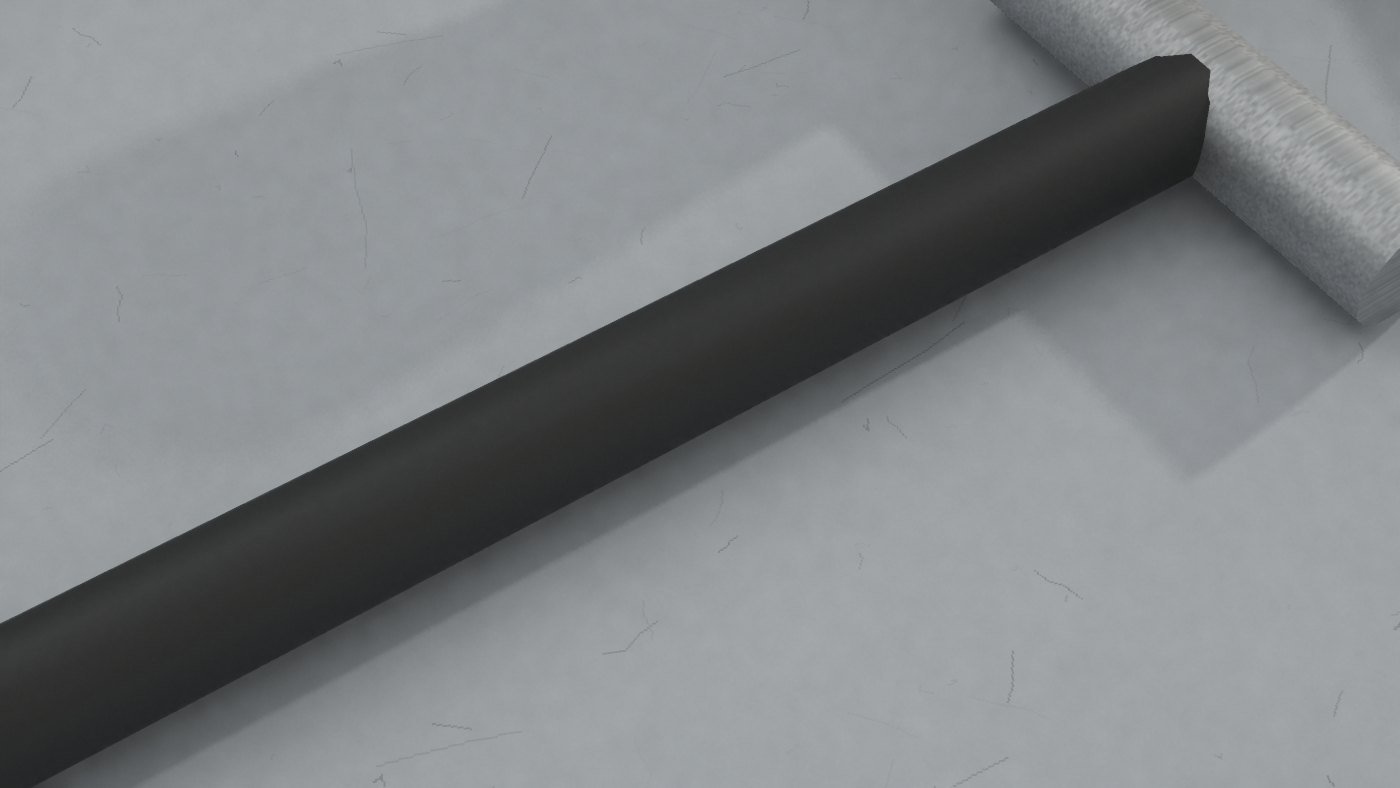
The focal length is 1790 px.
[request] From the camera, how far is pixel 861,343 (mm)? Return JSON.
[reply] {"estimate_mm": 323}
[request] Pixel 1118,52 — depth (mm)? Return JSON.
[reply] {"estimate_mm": 357}
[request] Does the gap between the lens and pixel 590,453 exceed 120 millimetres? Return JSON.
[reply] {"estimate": true}
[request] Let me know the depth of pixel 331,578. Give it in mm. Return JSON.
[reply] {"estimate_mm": 282}
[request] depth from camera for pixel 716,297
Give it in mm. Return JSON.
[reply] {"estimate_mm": 310}
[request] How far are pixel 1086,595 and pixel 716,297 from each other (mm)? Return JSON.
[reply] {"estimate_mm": 81}
